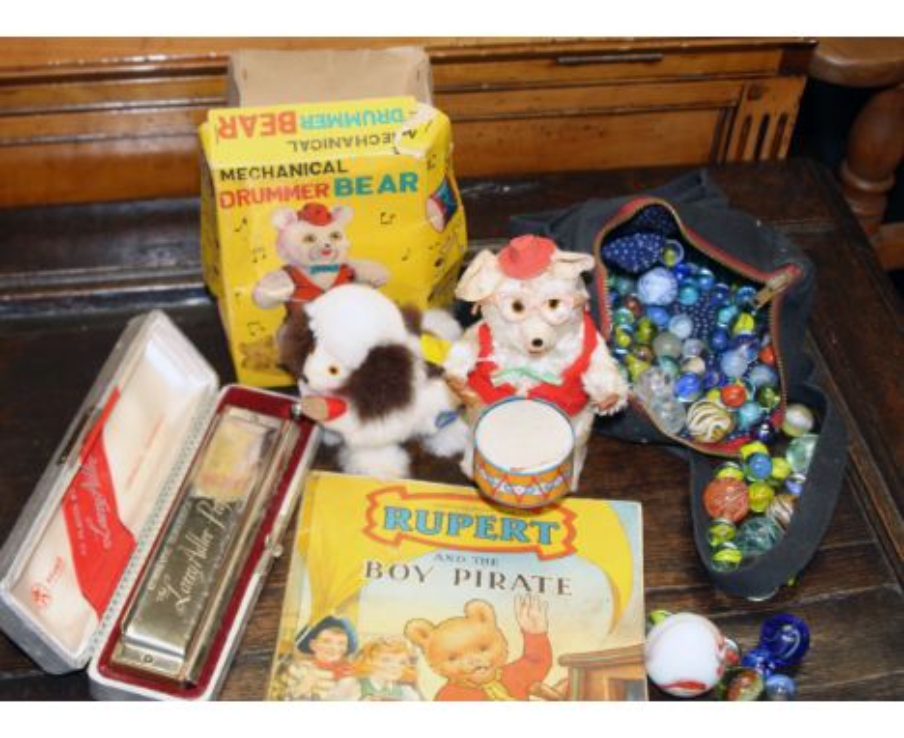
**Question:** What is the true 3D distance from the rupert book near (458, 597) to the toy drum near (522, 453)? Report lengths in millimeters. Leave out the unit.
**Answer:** 86

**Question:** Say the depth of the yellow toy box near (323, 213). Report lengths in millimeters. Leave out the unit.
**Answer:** 919

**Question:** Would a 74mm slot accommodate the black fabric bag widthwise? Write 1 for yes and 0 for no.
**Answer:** 0

